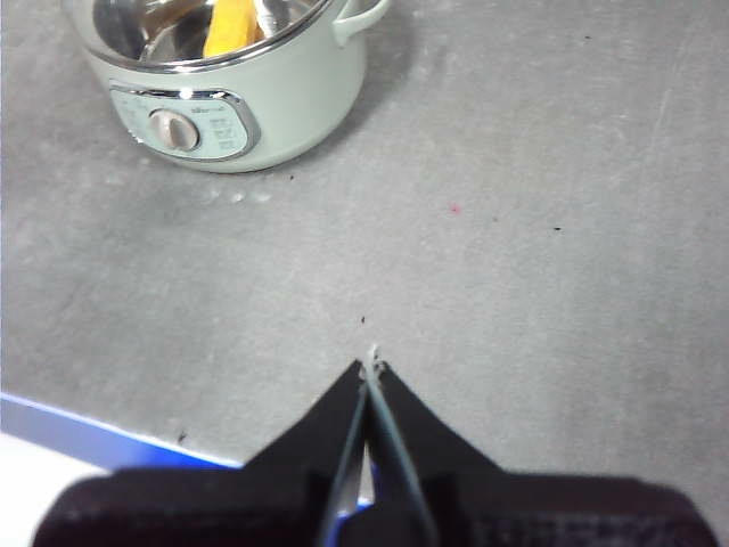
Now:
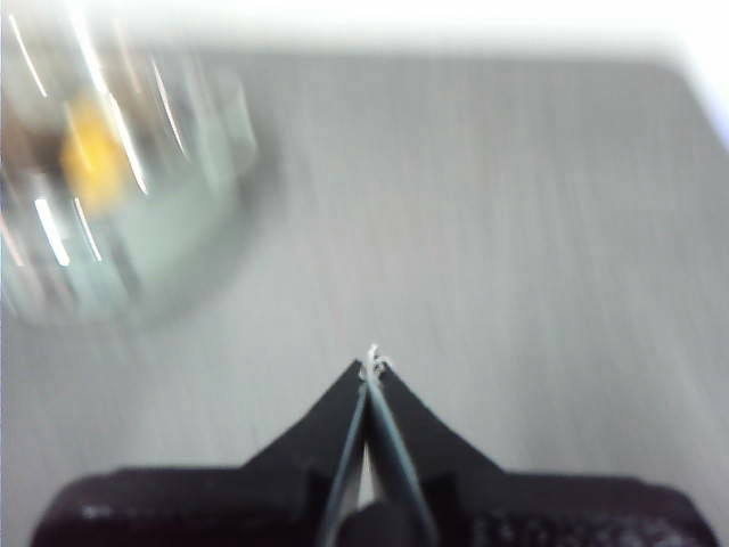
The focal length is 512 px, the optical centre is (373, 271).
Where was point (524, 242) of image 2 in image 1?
[679, 146]
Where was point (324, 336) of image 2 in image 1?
[438, 228]
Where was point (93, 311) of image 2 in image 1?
[219, 177]
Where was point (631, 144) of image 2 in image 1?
out of view
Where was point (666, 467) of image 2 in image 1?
out of view
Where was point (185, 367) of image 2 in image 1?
[301, 241]
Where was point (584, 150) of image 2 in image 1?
out of view
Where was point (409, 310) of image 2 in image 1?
[532, 211]
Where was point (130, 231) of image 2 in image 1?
[258, 99]
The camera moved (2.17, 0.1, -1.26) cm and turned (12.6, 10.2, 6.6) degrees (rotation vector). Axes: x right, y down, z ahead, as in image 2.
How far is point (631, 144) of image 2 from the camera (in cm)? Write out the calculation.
In image 1: out of view, so can't triangulate
Depth: about 65.4 cm
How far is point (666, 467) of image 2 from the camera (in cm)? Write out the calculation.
In image 1: out of view, so can't triangulate
Depth: about 39.7 cm
